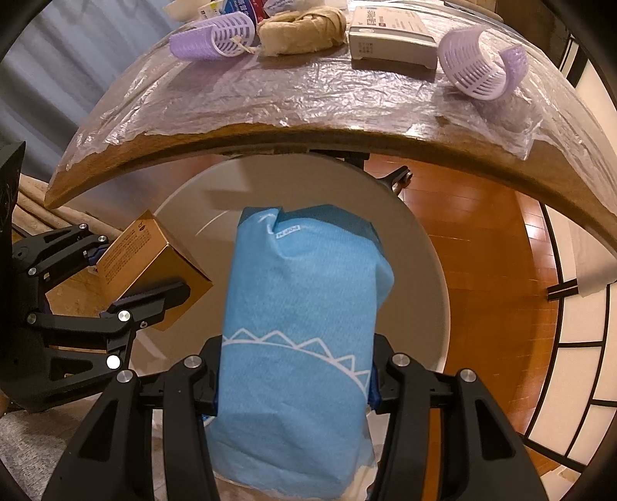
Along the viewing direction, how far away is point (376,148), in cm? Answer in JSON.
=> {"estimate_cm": 7.6}
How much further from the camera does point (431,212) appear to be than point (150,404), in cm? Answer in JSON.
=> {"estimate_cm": 73.0}
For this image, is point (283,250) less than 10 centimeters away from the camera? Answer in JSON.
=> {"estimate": true}
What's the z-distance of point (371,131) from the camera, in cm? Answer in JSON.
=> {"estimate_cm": 7.2}
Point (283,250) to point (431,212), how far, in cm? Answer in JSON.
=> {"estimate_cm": 88.9}
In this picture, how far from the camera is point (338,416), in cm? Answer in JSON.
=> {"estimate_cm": 6.1}
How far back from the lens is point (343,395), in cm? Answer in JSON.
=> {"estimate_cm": 6.4}
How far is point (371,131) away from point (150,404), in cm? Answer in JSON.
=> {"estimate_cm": 12.1}
